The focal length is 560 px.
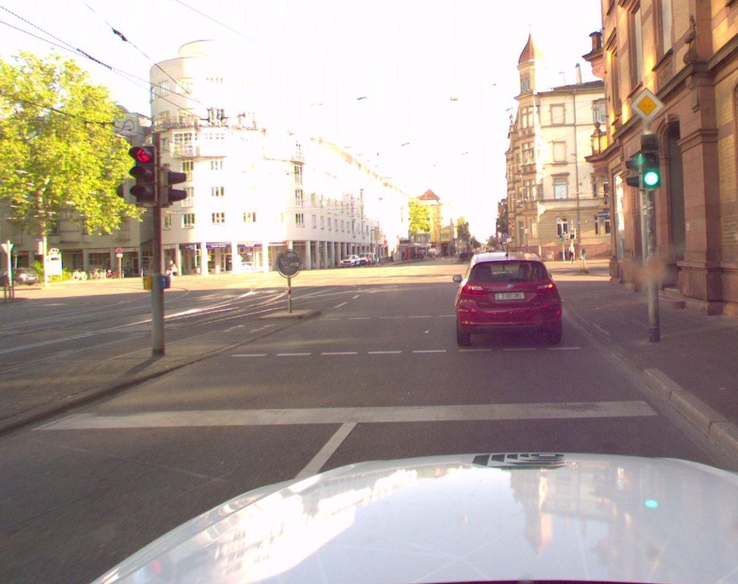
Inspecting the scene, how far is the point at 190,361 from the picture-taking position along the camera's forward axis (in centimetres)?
891

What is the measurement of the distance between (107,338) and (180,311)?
5.41 metres

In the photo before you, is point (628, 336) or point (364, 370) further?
point (628, 336)

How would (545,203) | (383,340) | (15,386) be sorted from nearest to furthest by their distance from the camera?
(15,386), (383,340), (545,203)

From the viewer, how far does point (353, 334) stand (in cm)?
1074

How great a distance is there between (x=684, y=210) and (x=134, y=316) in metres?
13.9

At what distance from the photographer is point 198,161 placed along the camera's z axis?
211ft

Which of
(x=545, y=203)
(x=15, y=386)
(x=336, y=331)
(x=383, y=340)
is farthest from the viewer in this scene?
(x=545, y=203)

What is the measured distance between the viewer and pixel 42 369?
863 cm

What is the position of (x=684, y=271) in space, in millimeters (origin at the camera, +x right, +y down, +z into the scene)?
(6610, -374, 10515)

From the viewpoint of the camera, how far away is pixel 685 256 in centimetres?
1046

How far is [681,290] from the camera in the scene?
35.0 ft

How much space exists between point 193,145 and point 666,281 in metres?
59.4

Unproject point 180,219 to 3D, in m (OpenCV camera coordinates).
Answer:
(-18.74, -7.85, 65.59)

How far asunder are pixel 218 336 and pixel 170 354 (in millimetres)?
1719

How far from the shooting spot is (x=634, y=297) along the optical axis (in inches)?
530

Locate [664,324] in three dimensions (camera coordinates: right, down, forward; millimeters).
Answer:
(5260, 620, 9078)

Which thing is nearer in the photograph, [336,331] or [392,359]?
[392,359]

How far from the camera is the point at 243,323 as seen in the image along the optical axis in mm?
13157

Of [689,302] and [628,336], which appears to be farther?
[689,302]

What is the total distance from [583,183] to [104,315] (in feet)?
158

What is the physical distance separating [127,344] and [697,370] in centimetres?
898

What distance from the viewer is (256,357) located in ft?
29.3
